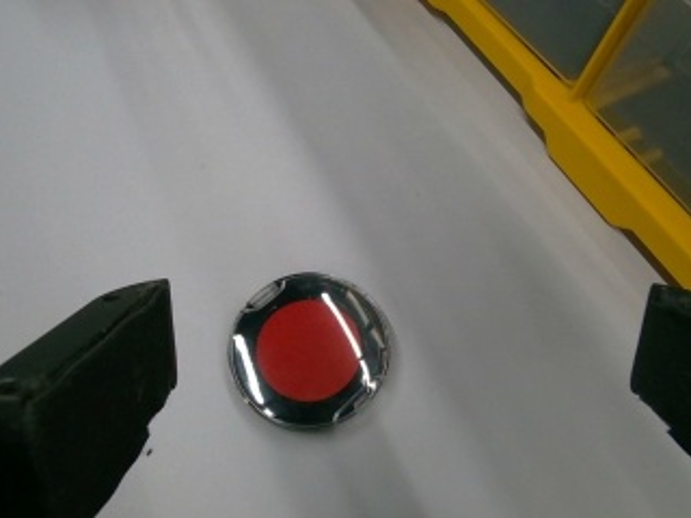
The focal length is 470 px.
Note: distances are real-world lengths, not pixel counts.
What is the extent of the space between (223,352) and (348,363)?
0.163ft

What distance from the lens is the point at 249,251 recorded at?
207 mm

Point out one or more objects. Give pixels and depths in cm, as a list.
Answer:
- round chrome-rimmed red disc (309, 350): 18.1 cm

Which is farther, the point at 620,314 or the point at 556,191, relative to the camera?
the point at 556,191

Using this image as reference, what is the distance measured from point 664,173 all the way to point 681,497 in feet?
0.43

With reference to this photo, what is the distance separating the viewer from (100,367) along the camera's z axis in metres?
0.07

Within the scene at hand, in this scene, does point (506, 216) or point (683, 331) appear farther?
point (506, 216)

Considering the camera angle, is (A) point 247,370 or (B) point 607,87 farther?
(B) point 607,87

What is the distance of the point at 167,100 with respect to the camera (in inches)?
9.67

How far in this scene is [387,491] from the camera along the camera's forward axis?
165 millimetres

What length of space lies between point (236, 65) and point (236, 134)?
0.05m

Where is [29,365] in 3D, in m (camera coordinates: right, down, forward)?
(-0.041, 0.014, 0.061)

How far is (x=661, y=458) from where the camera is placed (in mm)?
173

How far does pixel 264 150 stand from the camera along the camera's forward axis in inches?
9.19

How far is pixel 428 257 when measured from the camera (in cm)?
20.9

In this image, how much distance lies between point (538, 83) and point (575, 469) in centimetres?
17.8

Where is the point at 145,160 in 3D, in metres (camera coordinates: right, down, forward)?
(-0.096, -0.047, 0.227)

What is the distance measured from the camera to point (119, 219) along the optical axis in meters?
0.21
